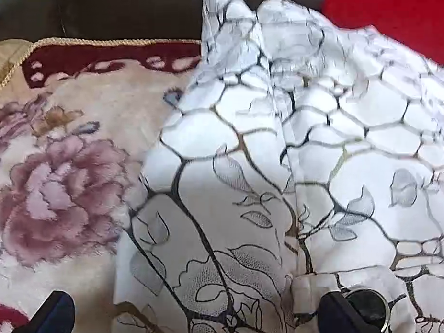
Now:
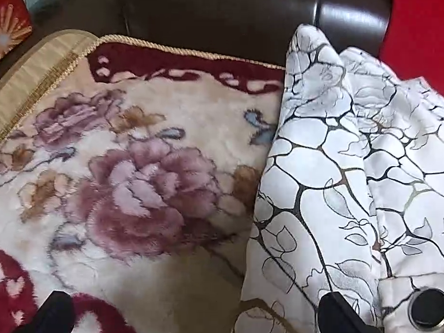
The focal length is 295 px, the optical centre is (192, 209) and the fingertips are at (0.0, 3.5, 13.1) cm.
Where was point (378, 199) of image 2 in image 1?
[297, 171]
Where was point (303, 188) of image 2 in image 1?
[185, 162]
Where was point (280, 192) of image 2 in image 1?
[157, 171]
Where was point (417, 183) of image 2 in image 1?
[350, 143]
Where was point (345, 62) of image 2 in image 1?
[263, 15]
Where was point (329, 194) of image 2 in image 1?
[221, 164]
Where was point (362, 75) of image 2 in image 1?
[283, 25]
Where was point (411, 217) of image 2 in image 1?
[341, 189]
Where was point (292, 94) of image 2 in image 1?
[206, 63]
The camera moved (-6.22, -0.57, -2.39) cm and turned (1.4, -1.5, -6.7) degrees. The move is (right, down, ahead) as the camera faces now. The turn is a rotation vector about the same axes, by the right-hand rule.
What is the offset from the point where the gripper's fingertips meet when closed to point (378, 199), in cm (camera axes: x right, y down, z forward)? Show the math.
In image 1: (297, 171)
Lens distortion: too large to triangulate
Depth ≈ 16.2 cm
Right of the camera ≈ 11.9 cm
Down from the camera ≈ -0.7 cm
From the fingertips = (right, down, depth) - fingertips = (11.9, -0.7, 16.2) - (0.0, 3.5, 13.1) = (11.9, -4.2, 3.1) cm
Between the fingers? no
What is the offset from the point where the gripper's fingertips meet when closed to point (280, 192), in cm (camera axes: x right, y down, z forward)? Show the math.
In image 1: (157, 171)
Lens distortion: small
Corrected for the turn = (157, 171) rotated by (-1.4, 1.5, 6.7) degrees = (169, 175)
Shift in x = 169 - 280 = -111 px
Pixels from centre = 169 - 192 = -23 px
Depth = (focal length * move right - pixels from centre * move ahead) / shift = (295 * (-6.22) - (-23) * (-2.39)) / (-111) = (-1834.9 - 54.97) / (-111) = -1889.87 / (-111) = 17.0 cm
Right of the camera ≈ 5.2 cm
Down from the camera ≈ -1.0 cm
From the fingertips = (right, down, depth) - fingertips = (5.2, -1.0, 17.0) - (0.0, 3.5, 13.1) = (5.2, -4.5, 3.9) cm
Between the fingers? no
